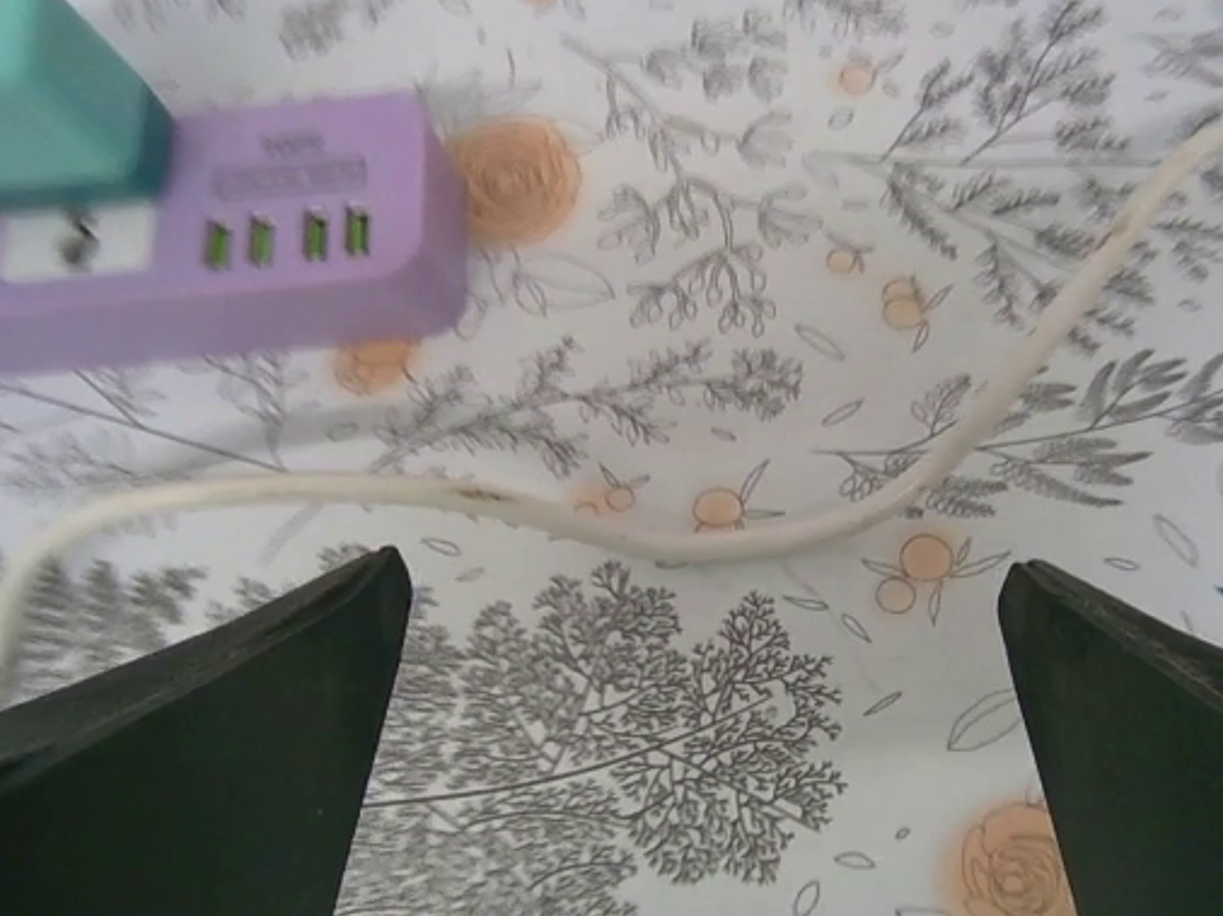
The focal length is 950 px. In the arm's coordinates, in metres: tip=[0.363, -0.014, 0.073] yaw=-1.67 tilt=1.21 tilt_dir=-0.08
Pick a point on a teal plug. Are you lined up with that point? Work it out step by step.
Teal plug: at (32, 88)
Going straight down, the gripper lands at: (722, 642)
Gap right in the image ≈ -0.125 m
Gap up in the image ≈ 0.091 m
Image right, in the arm's axes = (cos(yaw), sin(yaw)) = (cos(-1.67), sin(-1.67)) = (-0.099, -0.995)
Image up, in the arm's axes = (-sin(yaw), cos(yaw)) = (0.995, -0.099)
Move = gap right * image right + gap up * image up = -0.125 * (-0.099, -0.995) + 0.091 * (0.995, -0.099) = (0.103, 0.115) m
New position = tip + move = (0.363, -0.014) + (0.103, 0.115) = (0.466, 0.101) m
Length of the move = sqrt(0.103^2 + 0.115^2) = 0.154 m
Lined up (within 0.02 m)? 0.154 >= 0.02, so no
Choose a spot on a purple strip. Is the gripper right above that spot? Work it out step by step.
Purple strip: at (201, 245)
Going straight down, the gripper lands at: (722, 642)
Gap right in the image ≈ -0.113 m
Gap up in the image ≈ 0.082 m
Image right, in the arm's axes = (cos(yaw), sin(yaw)) = (cos(-1.67), sin(-1.67)) = (-0.099, -0.995)
Image up, in the arm's axes = (-sin(yaw), cos(yaw)) = (0.995, -0.099)
Move = gap right * image right + gap up * image up = -0.113 * (-0.099, -0.995) + 0.082 * (0.995, -0.099) = (0.093, 0.104) m
New position = tip + move = (0.363, -0.014) + (0.093, 0.104) = (0.456, 0.090) m
Length of the move = sqrt(0.093^2 + 0.104^2) = 0.140 m
Lined up (within 0.02 m)? 0.140 >= 0.02, so no
